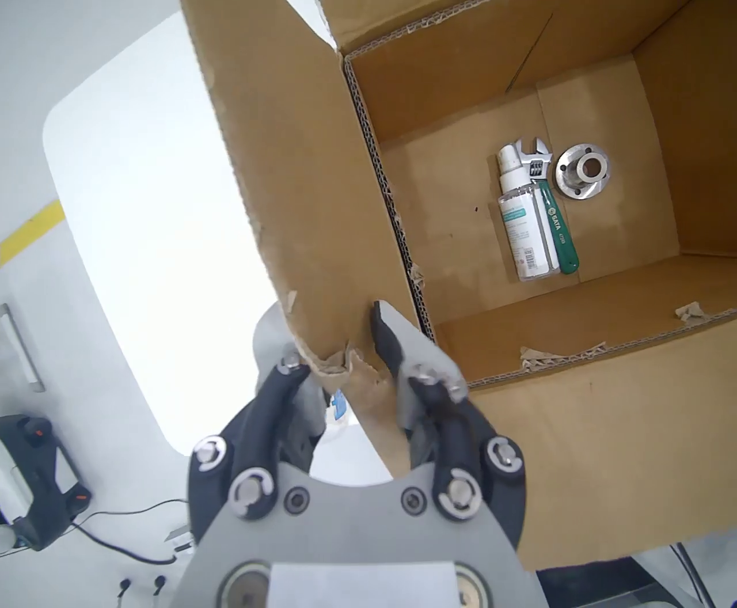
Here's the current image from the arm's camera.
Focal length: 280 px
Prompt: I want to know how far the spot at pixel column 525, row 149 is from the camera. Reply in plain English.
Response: The spot at pixel column 525, row 149 sits about 288 mm away.

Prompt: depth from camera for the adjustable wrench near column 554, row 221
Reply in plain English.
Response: That's 280 mm.

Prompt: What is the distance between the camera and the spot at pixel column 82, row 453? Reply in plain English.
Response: Close to 1306 mm.

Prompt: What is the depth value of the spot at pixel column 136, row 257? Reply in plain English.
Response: Close to 392 mm.

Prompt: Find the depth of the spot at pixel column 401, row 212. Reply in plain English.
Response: It's about 323 mm away.

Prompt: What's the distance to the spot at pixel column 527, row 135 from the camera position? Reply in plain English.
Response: Estimated at 285 mm.

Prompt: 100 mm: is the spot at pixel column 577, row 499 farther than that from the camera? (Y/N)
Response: Y

